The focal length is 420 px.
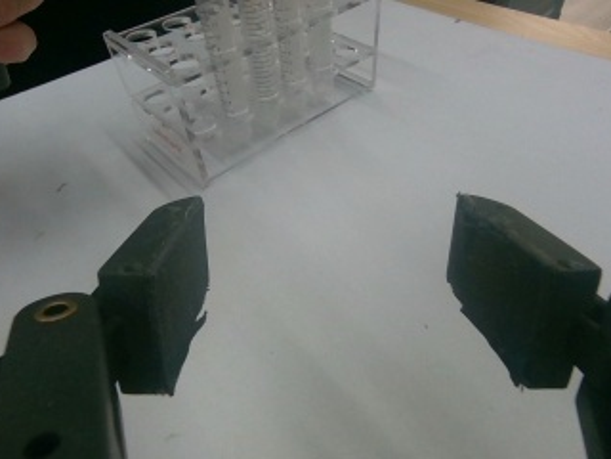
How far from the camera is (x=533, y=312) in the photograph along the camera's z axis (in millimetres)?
76

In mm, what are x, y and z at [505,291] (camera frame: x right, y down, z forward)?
(40, 12, 84)

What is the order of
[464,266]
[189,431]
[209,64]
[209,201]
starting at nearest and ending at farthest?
[464,266]
[189,431]
[209,64]
[209,201]

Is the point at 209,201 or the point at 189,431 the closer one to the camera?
the point at 189,431

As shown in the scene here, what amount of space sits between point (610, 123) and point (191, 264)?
11.58 inches

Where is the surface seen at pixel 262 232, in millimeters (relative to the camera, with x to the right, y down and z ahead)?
(-23, 2, 224)

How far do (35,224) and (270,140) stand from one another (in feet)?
0.497

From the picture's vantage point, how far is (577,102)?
0.286m

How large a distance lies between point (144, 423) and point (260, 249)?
0.311 feet

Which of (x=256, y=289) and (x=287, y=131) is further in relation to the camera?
(x=287, y=131)

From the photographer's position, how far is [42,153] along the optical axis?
0.290 meters

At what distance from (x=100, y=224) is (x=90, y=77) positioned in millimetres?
198

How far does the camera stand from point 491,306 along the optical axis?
8.8 centimetres

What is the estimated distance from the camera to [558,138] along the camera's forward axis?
0.262m

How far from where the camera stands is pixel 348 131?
0.925 ft

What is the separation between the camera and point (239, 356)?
0.582ft

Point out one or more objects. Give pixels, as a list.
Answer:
- clear rack (182, 159)

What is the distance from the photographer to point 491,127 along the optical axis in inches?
10.81
